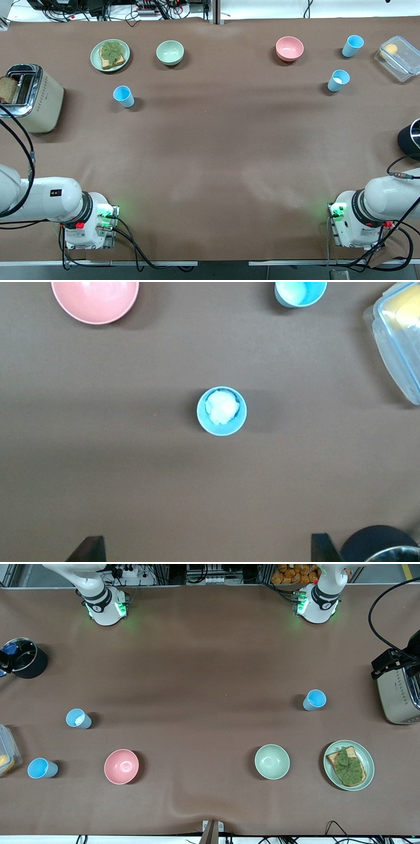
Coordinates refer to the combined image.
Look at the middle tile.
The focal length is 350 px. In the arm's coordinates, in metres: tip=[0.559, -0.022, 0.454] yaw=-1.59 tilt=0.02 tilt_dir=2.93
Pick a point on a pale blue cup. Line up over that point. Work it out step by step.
Pale blue cup: at (221, 411)
Where the gripper would land: (224, 411)
Offset right in the picture ≈ -0.006 m
Offset up in the picture ≈ 0.000 m
Picture right, in the arm's axes = (cos(yaw), sin(yaw)) = (cos(-1.59), sin(-1.59)) = (-0.019, -1.000)
Picture up, in the arm's axes = (-sin(yaw), cos(yaw)) = (1.000, -0.019)
Move = offset right · picture right + offset up · picture up = -0.006 · (-0.019, -1.000) + 0.000 · (1.000, -0.019) = (0.000, 0.006) m
Target = tip + move = (0.559, -0.022) + (0.000, 0.006) = (0.559, -0.016) m
Distance to move = √(0.000² + 0.006²) = 0.006 m
Lined up before the move (within 0.02 m)? 0.006 < 0.02, so yes
